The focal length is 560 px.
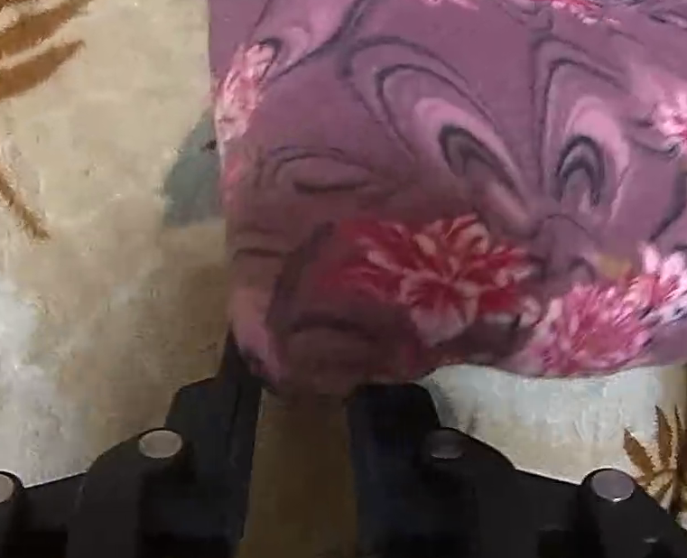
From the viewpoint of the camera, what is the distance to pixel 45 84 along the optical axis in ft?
0.465

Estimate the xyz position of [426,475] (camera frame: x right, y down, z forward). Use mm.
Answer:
(12, 29, 78)

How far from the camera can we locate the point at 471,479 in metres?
0.074

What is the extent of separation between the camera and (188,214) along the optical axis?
149mm

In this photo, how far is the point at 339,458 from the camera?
0.490 feet

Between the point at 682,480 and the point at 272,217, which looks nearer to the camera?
the point at 272,217

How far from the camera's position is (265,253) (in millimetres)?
90

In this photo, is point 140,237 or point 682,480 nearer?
point 140,237

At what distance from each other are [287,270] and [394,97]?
34 mm

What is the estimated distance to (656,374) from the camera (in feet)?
0.667

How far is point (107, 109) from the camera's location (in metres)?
0.147

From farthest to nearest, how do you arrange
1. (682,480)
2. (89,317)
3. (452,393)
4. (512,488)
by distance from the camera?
(682,480)
(452,393)
(89,317)
(512,488)

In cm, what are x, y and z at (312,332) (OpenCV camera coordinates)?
(-0.5, 0.9, 8.8)

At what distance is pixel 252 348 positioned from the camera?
0.093 m

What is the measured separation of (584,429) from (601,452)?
14 mm

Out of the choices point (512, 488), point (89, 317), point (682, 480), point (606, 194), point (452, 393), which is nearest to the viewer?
point (512, 488)

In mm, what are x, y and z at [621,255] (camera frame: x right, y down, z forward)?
(50, -3, 91)

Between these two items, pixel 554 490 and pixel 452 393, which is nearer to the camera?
pixel 554 490

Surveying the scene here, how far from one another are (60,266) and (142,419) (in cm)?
4.5

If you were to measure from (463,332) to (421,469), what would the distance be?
0.023m

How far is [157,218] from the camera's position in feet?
0.475

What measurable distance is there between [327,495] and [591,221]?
10.0cm

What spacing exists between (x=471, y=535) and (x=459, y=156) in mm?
58
